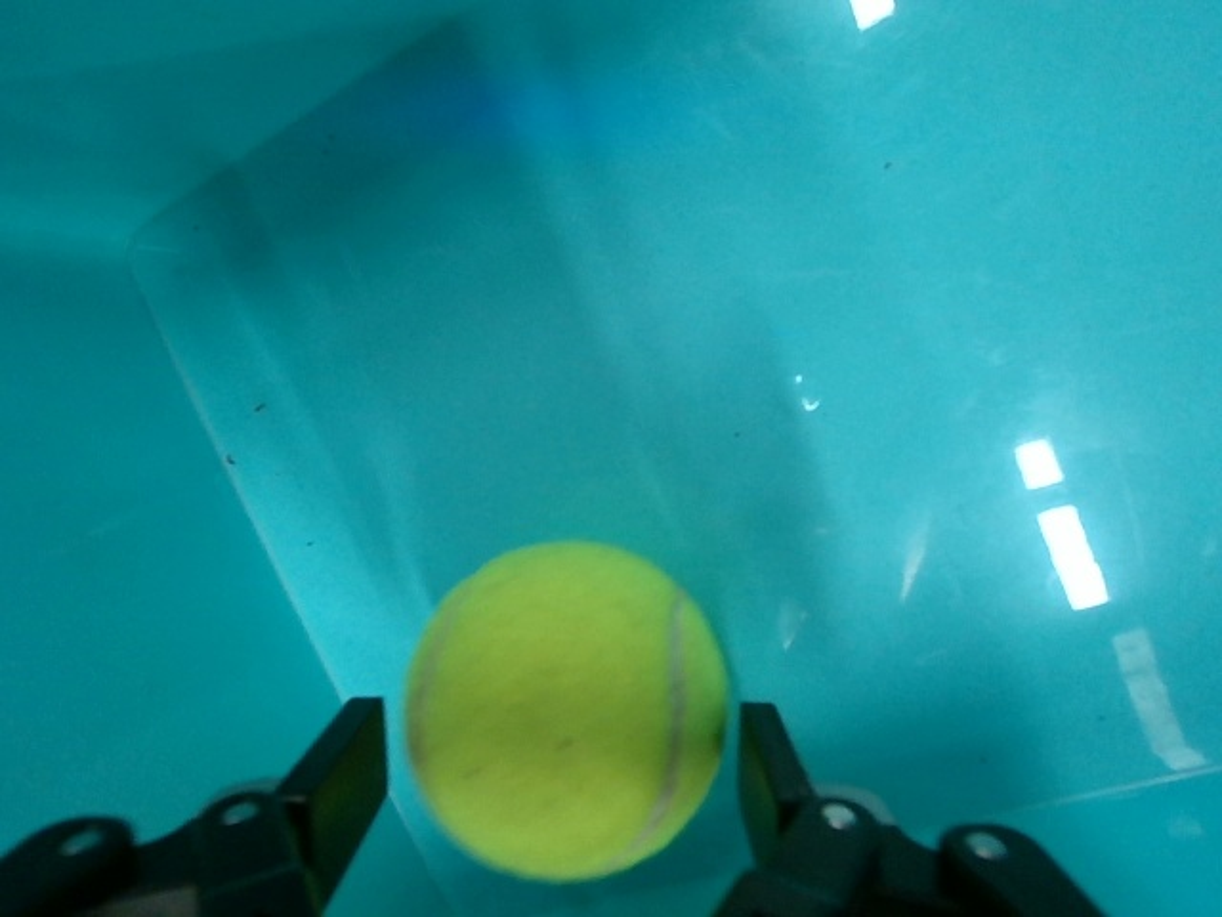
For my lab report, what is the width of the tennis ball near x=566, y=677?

65 millimetres.

